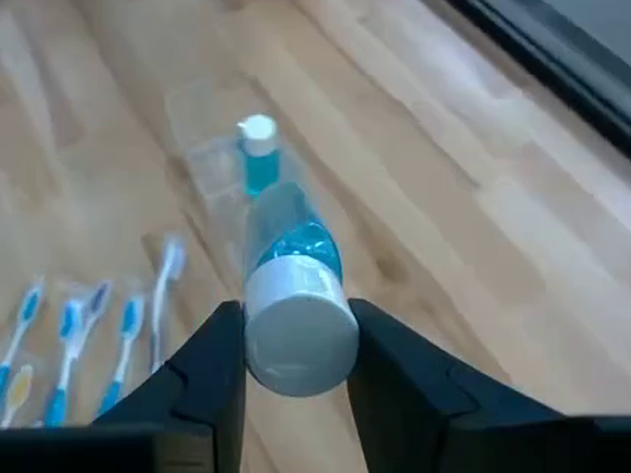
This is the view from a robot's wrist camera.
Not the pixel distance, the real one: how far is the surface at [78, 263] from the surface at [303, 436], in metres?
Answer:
0.230 m
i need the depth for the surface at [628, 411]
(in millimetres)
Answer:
374 mm
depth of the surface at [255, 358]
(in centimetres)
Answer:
9.2 cm
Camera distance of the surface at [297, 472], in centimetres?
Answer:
33.5 cm
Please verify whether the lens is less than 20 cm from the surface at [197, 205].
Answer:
no
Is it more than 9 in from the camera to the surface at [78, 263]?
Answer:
yes
